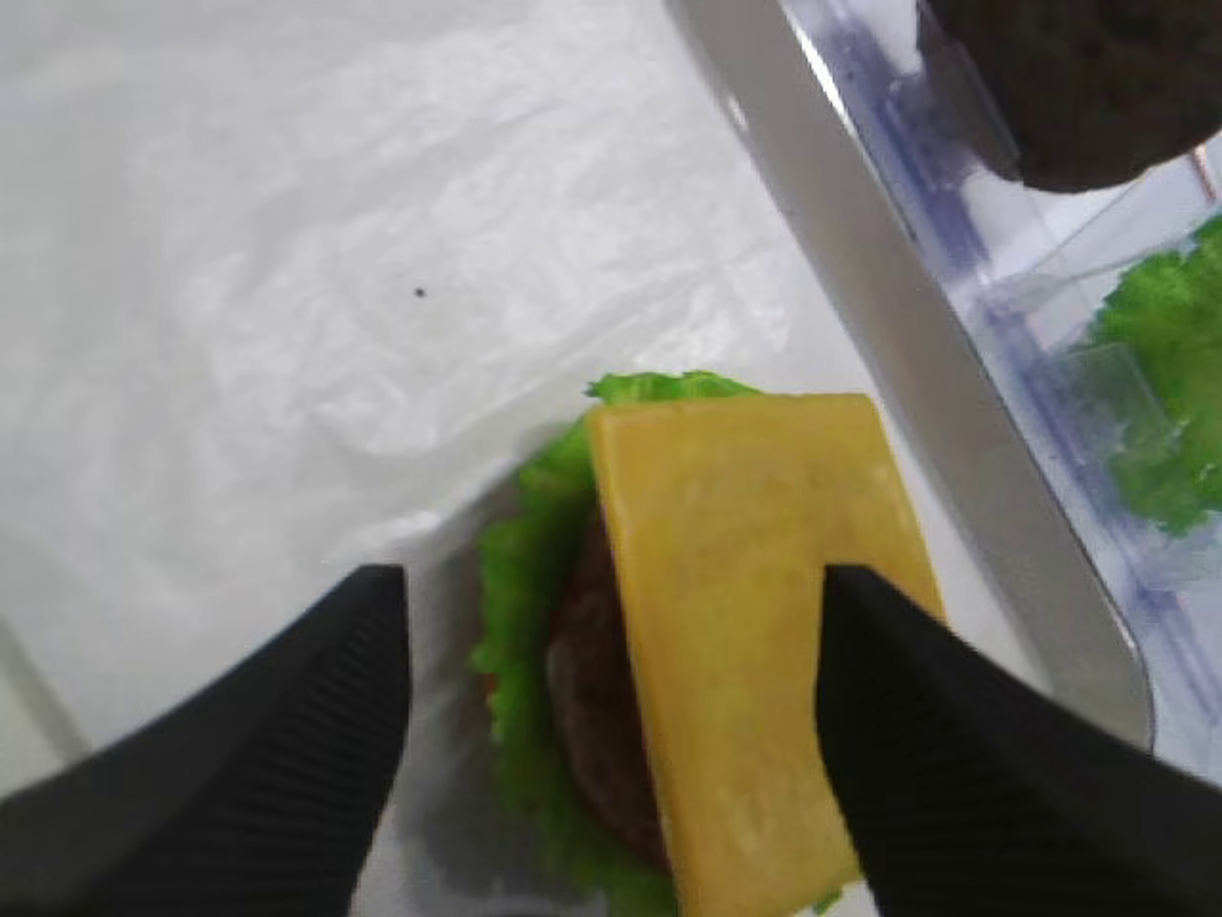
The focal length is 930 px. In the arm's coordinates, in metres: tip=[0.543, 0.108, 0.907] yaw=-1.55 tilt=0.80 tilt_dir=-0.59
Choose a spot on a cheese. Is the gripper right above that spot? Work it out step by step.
Cheese: at (732, 495)
Where the gripper would land: (415, 641)
Gap right in the image ≈ 0.045 m
Gap up in the image ≈ 0.025 m
Image right, in the arm's axes = (cos(yaw), sin(yaw)) = (cos(-1.55), sin(-1.55)) = (0.021, -1.000)
Image up, in the arm's axes = (-sin(yaw), cos(yaw)) = (1.000, 0.021)
Move = gap right * image right + gap up * image up = 0.045 * (0.021, -1.000) + 0.025 * (1.000, 0.021) = (0.026, -0.044) m
New position = tip + move = (0.543, 0.108) + (0.026, -0.044) = (0.569, 0.064) m
Distance to move = sqrt(0.026^2 + (-0.044)^2) = 0.051 m
Lined up (within 0.02 m)? 0.051 >= 0.02, so no
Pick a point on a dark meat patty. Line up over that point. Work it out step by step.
Dark meat patty: at (587, 658)
Where the gripper would land: (415, 641)
Gap right in the image ≈ 0.018 m
Gap up in the image ≈ -0.003 m
Image right, in the arm's axes = (cos(yaw), sin(yaw)) = (cos(-1.55), sin(-1.55)) = (0.021, -1.000)
Image up, in the arm's axes = (-sin(yaw), cos(yaw)) = (1.000, 0.021)
Move = gap right * image right + gap up * image up = 0.018 * (0.021, -1.000) + (-0.003) * (1.000, 0.021) = (-0.003, -0.018) m
New position = tip + move = (0.543, 0.108) + (-0.003, -0.018) = (0.540, 0.090) m
Distance to move = sqrt((-0.003)^2 + (-0.018)^2) = 0.018 m
Lined up already (within 0.02 m)? 0.018 < 0.02, so yes
